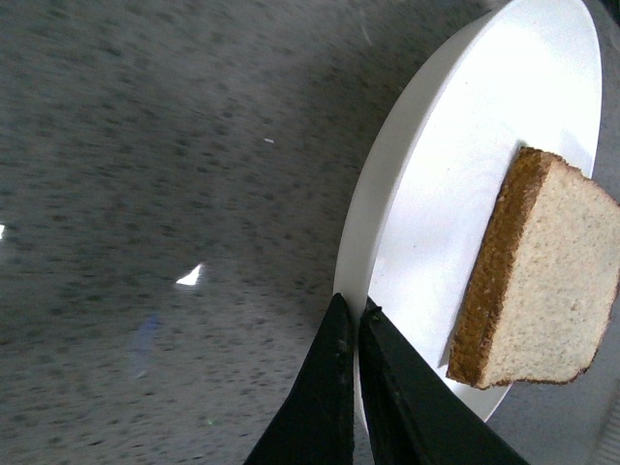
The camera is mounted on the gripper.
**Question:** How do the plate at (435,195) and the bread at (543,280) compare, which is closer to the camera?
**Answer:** plate

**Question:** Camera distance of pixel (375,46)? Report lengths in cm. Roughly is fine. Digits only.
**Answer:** 15

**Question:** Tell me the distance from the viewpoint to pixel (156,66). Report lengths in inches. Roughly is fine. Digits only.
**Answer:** 4

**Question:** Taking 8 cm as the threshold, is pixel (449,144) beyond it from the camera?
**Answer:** Yes

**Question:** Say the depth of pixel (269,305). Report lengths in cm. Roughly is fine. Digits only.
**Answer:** 14

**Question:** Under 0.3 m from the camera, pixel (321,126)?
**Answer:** Yes

